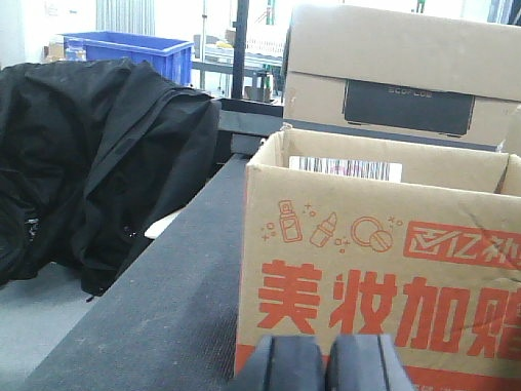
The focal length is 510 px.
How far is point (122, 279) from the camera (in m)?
0.490
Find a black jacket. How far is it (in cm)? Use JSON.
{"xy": [92, 164], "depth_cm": 106.1}
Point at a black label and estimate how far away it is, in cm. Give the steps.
Position in the image: (408, 107)
Edges: (345, 100), (470, 116)
Span in pixels = √((470 − 345)² + (116 − 100)²) = 126 px
Actual span ≈ 23.0 cm
Depth = focal length × actual span ÷ span in pixels = 510 × 23.0 ÷ 126 = 93.1 cm
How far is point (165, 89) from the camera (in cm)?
112.0
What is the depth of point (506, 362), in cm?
32.9
